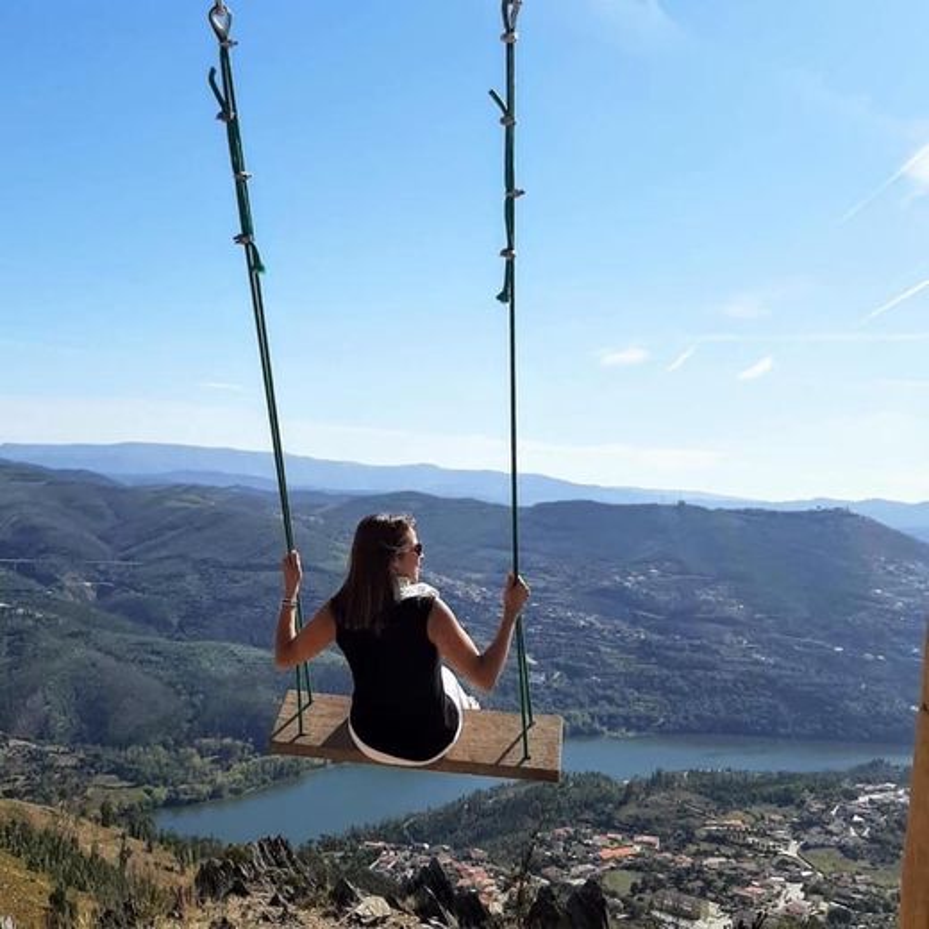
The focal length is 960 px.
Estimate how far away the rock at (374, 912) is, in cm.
850.0
